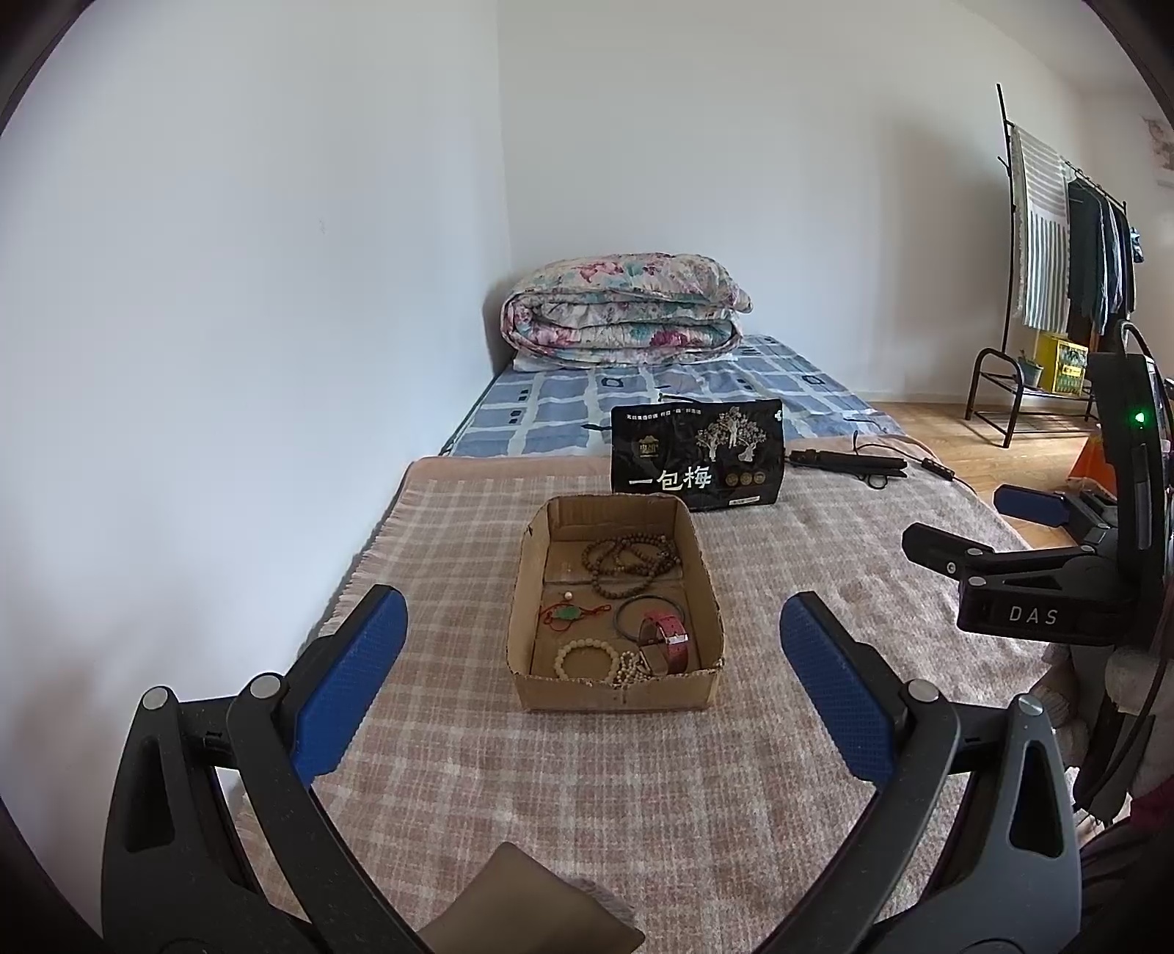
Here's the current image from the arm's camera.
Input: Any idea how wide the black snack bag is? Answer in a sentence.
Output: For the black snack bag, the width is 5.7 inches.
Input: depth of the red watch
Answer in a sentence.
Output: The red watch sits 13.7 inches from the camera.
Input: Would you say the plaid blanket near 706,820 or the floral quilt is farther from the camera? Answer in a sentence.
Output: Between the plaid blanket near 706,820 and the floral quilt, the more distant from the lens is the floral quilt.
